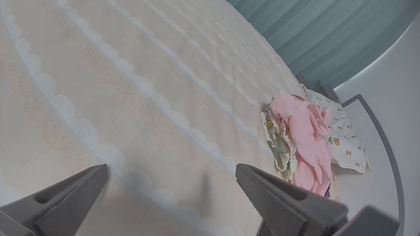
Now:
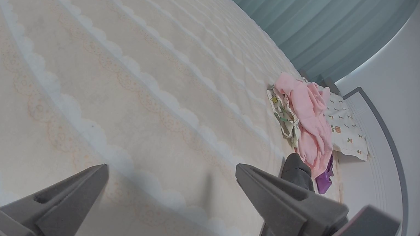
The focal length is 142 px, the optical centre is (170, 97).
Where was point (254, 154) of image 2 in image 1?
[233, 208]
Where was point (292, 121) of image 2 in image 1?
[288, 153]
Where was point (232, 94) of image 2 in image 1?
[212, 130]
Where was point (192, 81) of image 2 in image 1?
[152, 122]
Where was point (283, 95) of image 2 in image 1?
[279, 120]
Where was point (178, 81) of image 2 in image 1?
[130, 125]
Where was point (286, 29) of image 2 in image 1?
[284, 33]
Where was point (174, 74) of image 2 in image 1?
[125, 115]
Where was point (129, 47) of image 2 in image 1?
[66, 79]
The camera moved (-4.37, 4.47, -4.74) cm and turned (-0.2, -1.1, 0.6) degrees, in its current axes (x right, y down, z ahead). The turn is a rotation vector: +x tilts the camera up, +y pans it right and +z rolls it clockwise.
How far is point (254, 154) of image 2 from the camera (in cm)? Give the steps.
Match in image 1: (233, 208)
Lens distortion: too large to triangulate
Depth by eye ~ 17.6 cm
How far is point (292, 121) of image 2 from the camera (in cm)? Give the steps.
Match in image 1: (288, 153)
Lens distortion: too large to triangulate
Depth by eye ~ 23.8 cm
